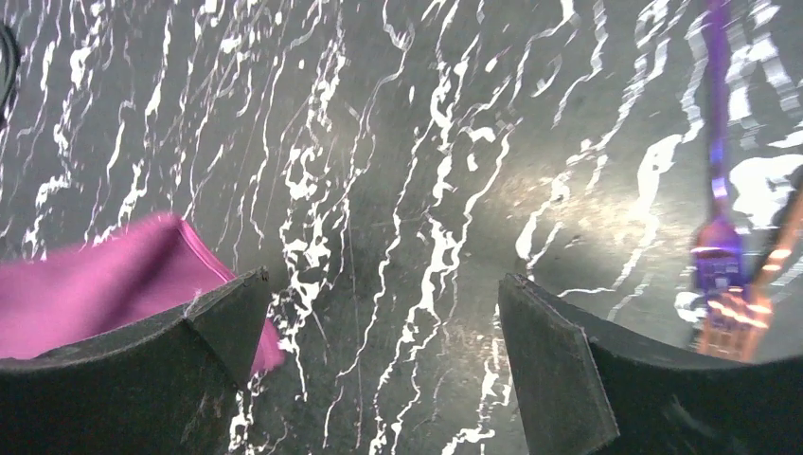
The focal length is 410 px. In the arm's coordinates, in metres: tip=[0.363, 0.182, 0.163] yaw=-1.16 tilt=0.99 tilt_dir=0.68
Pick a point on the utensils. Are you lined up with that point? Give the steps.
Utensils: pixel (720, 266)
Spot straight below the gripper: (467, 268)
Error right in the image ≈ 0.146 m
Error up in the image ≈ 0.001 m
Image right, in the arm's axes = (cos(yaw), sin(yaw)) = (cos(-1.16), sin(-1.16)) = (0.399, -0.917)
Image up, in the arm's axes = (-sin(yaw), cos(yaw)) = (0.917, 0.399)
Move = error right × image right + error up × image up = 0.146 × (0.399, -0.917) + 0.001 × (0.917, 0.399) = (0.059, -0.133) m
Goal = tip + move = (0.363, 0.182) + (0.059, -0.133) = (0.422, 0.049) m
Length of the move = √(0.059² + (-0.133)²) = 0.145 m
Lined up (within 0.02 m)? 0.145 ≥ 0.02, so no
